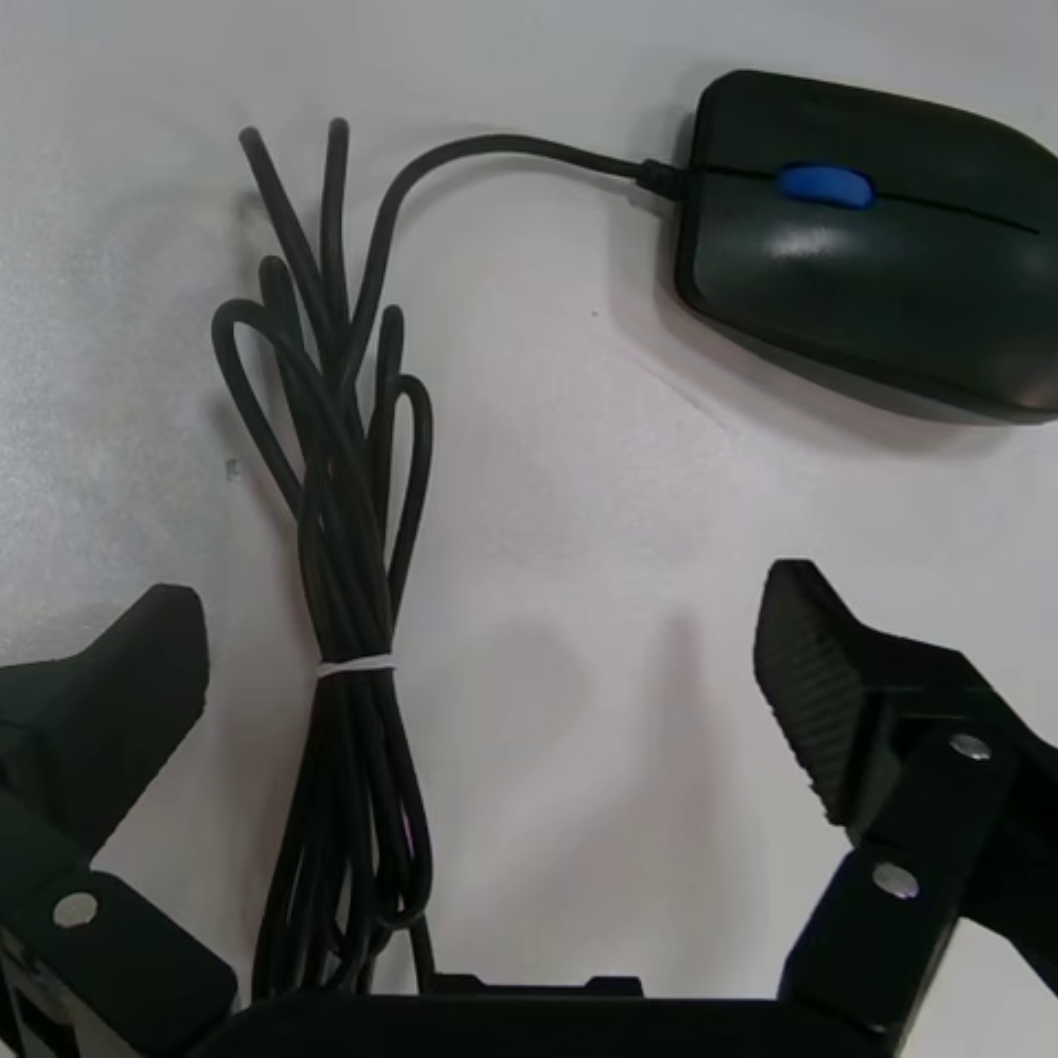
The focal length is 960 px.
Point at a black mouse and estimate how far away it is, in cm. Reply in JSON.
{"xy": [902, 258], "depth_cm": 19.4}
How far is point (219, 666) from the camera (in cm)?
16.8
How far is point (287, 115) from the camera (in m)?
0.177
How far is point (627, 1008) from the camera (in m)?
0.070
